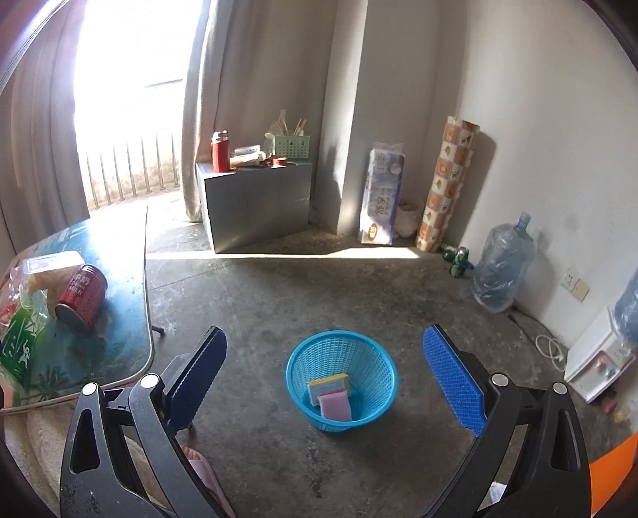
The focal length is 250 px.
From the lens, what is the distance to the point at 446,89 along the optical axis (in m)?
1.061

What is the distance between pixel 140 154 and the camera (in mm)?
1541

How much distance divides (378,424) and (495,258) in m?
0.874

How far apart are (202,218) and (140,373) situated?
4.386 feet

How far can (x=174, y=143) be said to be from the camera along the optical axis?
5.515ft

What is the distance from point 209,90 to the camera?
0.882 metres

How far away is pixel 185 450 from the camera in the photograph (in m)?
0.415

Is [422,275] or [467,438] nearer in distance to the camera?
[467,438]

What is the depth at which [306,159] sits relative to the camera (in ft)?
3.897

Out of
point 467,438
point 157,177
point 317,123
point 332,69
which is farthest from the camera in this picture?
point 157,177

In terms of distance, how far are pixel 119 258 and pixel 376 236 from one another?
117.7 centimetres

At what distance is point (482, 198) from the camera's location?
1129mm

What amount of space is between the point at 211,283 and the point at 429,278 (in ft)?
3.332

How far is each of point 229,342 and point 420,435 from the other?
0.666 meters

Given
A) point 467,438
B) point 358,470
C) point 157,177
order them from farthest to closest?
point 157,177, point 467,438, point 358,470

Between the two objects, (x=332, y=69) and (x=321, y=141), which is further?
(x=321, y=141)

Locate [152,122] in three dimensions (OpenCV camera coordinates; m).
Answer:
(-1.492, -1.192, 1.446)

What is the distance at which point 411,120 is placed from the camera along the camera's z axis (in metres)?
1.182

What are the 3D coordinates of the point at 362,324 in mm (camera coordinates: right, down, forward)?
(129, 229, 883)

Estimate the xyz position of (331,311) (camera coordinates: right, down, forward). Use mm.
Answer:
(18, 185, 920)

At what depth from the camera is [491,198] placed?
1.080 m

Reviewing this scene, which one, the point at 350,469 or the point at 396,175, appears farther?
the point at 396,175

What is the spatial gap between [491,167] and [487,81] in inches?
19.74
